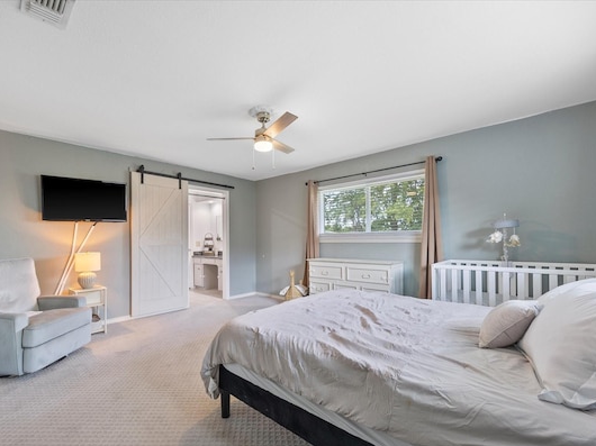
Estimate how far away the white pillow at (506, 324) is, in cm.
140.6
